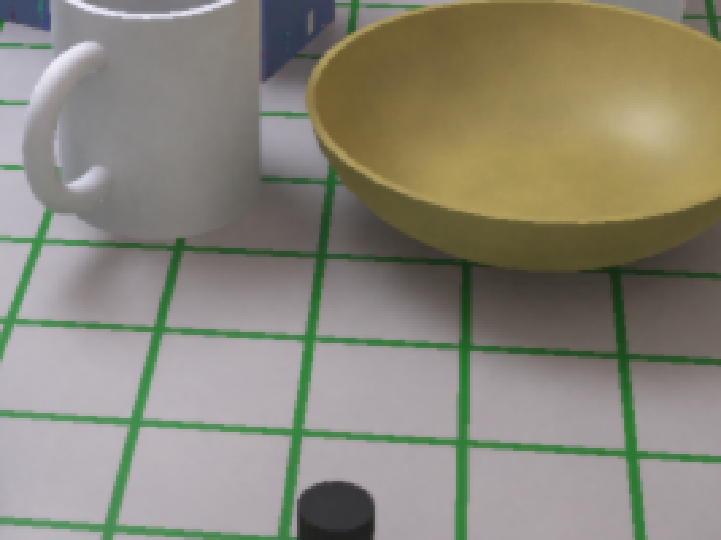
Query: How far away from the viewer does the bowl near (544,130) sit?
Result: 71.7 cm
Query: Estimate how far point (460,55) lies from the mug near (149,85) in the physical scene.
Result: 13.8 cm
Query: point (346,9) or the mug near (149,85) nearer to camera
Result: the mug near (149,85)
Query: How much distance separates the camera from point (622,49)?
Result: 71.8 cm
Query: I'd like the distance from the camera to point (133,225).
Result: 66.0 cm
